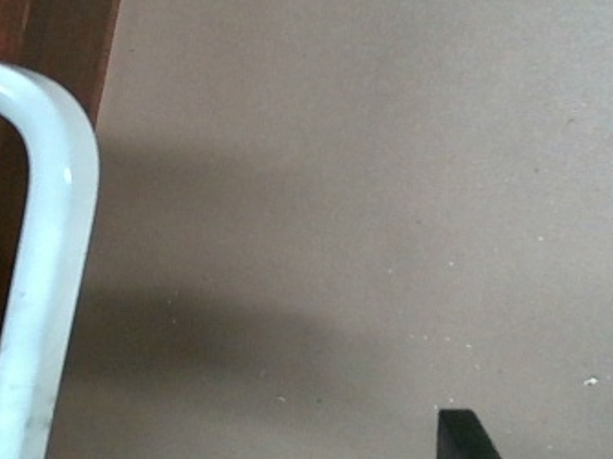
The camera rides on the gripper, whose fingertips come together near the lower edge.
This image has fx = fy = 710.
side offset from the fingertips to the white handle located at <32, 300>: 1.1 in left
